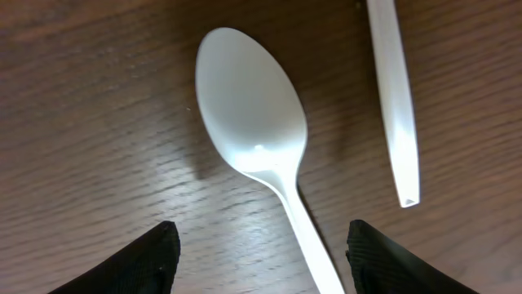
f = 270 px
Prompt: Versus the long white handle located at (x=390, y=64), is the white spoon located at (x=253, y=114) further right or further left in the image?
Response: left

Prompt: When the long white handle located at (x=390, y=64) is moved to the white spoon located at (x=253, y=114), is the motion up or down in the image?
Response: down

Prompt: Is 1cm of forward travel enough to carry the fingertips beyond the point where they line up with the long white handle located at (x=390, y=64)? Yes or no?
Response: no

